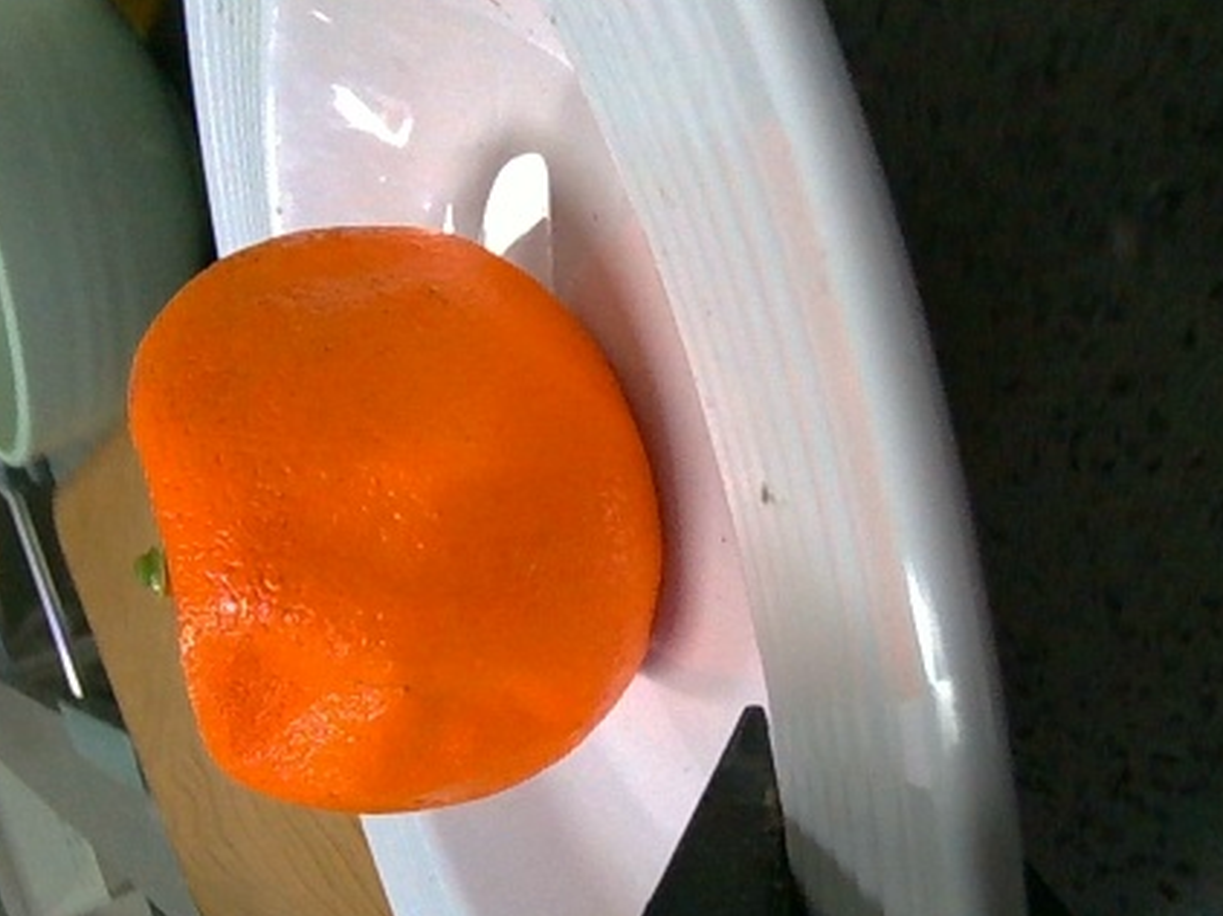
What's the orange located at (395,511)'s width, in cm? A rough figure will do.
Approximately 6cm

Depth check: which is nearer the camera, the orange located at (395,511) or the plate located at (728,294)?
The plate

